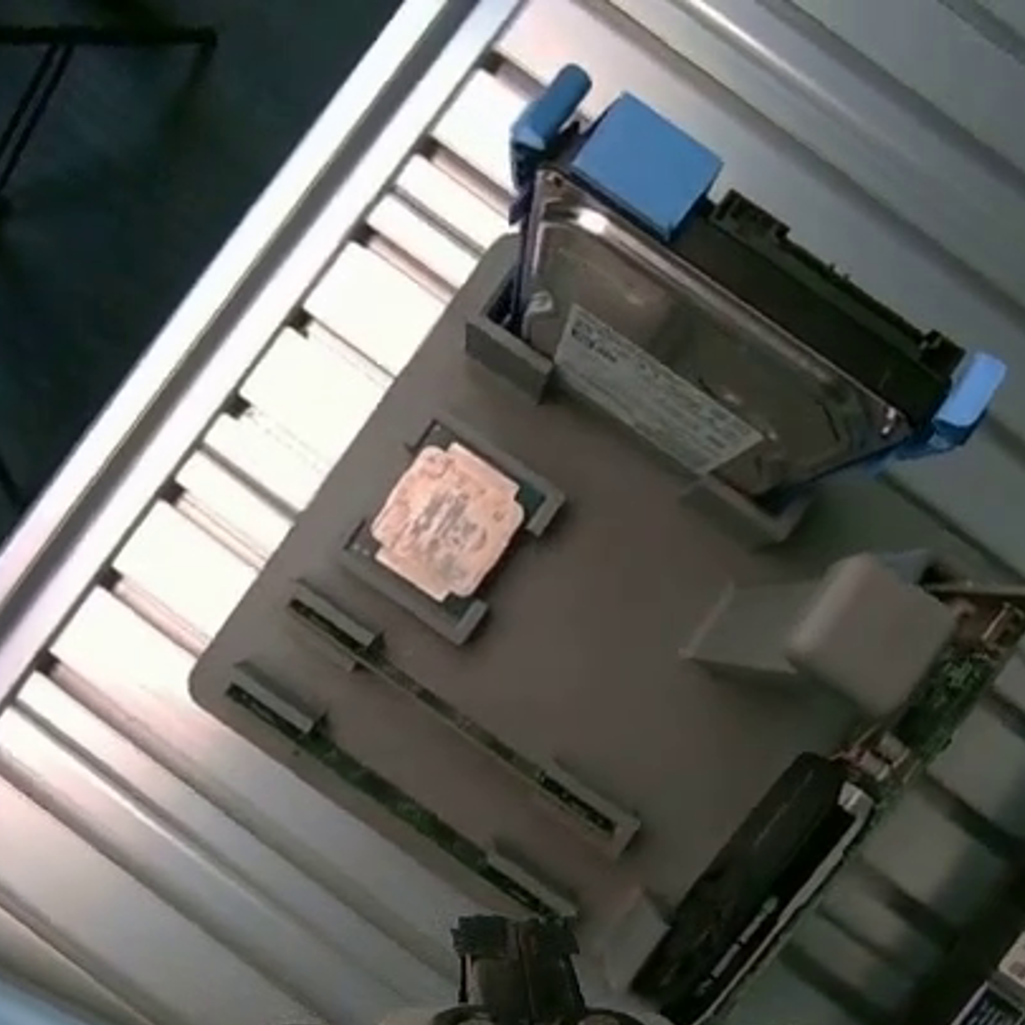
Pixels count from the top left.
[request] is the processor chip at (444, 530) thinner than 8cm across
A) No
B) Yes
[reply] B) Yes
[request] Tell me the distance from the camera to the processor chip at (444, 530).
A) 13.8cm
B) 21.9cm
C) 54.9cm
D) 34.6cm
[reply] D) 34.6cm
